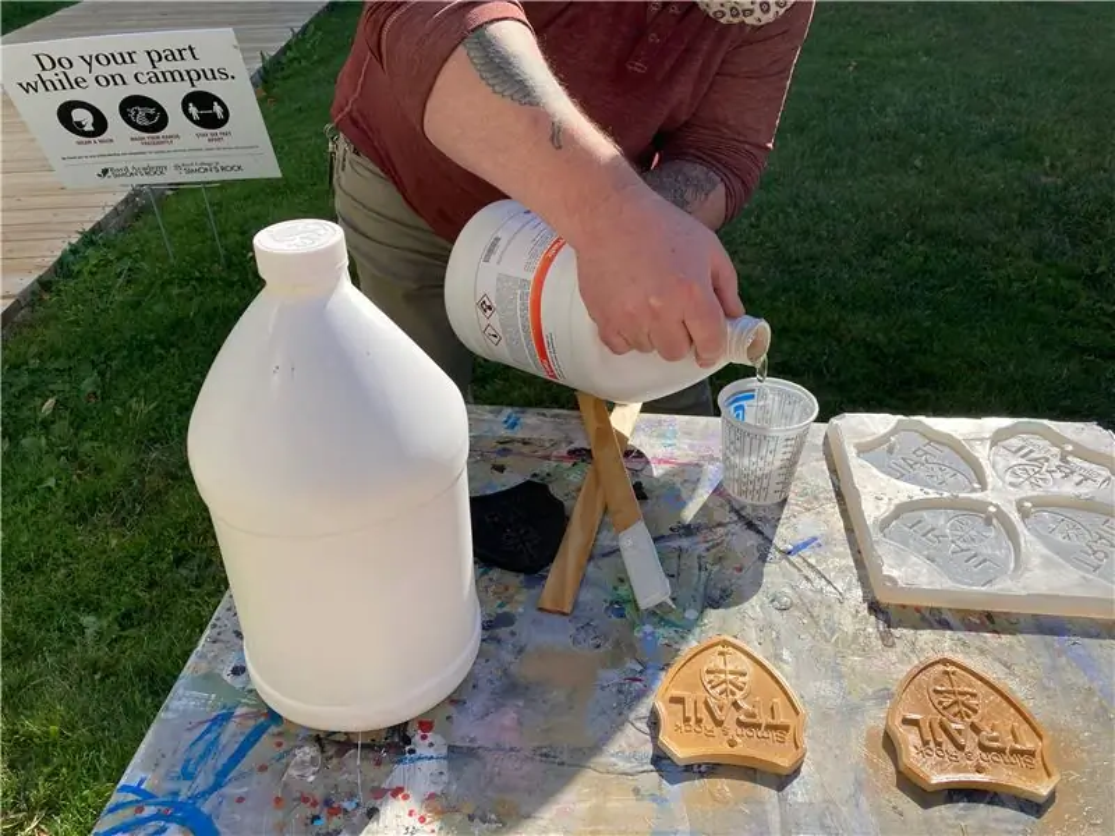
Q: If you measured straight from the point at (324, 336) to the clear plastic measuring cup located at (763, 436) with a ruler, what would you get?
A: About 370 mm
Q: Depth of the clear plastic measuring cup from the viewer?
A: About 982 mm
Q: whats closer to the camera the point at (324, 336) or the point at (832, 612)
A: The point at (324, 336)
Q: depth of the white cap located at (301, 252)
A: About 723 mm
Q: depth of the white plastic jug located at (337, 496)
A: About 732 mm
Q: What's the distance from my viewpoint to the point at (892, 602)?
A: About 927 mm
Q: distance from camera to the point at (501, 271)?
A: About 920 mm
